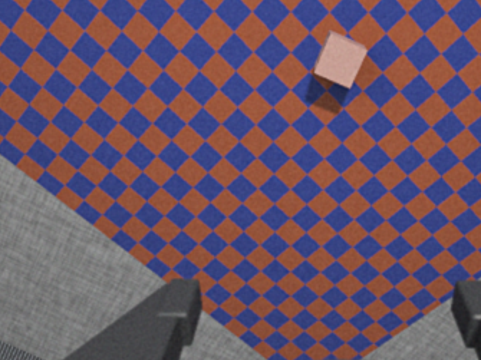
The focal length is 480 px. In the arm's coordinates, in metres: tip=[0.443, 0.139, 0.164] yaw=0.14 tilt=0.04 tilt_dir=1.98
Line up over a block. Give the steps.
Block: pixel (339, 59)
Going straight down, the gripper lands at: (318, 113)
Offset right in the image ≈ 0.011 m
Offset up in the image ≈ 0.037 m
Image right, in the arm's axes = (cos(yaw), sin(yaw)) = (cos(0.14), sin(0.14)) = (0.990, 0.140)
Image up, in the arm's axes = (-sin(yaw), cos(yaw)) = (-0.140, 0.990)
Move = offset right * image right + offset up * image up = 0.011 * (0.990, 0.140) + 0.037 * (-0.140, 0.990) = (0.006, 0.038) m
New position = tip + move = (0.443, 0.139) + (0.006, 0.038) = (0.449, 0.177) m
Length of the move = sqrt(0.006^2 + 0.038^2) = 0.038 m
Lined up to begin with (within 0.02 m)? 0.038 >= 0.02, so no
